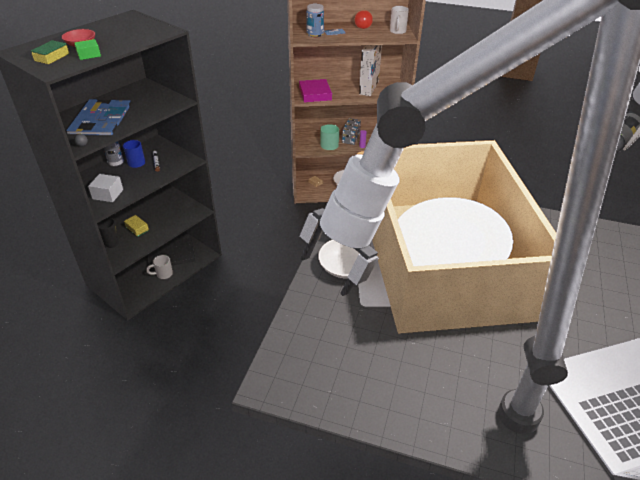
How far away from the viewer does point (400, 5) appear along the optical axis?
96.36 inches

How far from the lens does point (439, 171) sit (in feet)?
4.247

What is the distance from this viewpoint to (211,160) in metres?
3.130

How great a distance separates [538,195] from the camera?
2915 millimetres

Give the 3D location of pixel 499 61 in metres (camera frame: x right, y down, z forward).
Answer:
(0.172, -0.171, 0.522)

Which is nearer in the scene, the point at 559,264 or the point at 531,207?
the point at 559,264

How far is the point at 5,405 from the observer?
194.9 cm

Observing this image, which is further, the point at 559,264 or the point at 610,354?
the point at 610,354

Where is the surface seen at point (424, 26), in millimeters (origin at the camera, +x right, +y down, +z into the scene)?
(902, -1842, 4706)

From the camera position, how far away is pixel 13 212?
2.759 metres

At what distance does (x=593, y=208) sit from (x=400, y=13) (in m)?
1.952

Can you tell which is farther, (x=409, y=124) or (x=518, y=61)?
(x=409, y=124)

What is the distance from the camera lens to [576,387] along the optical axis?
3.146ft

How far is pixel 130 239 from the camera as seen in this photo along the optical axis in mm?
2217

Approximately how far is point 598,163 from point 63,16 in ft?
17.297

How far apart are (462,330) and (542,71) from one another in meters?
3.595

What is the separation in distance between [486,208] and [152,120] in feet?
4.058

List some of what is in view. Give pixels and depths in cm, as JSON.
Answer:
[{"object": "plate", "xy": [454, 232], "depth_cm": 118.0}]
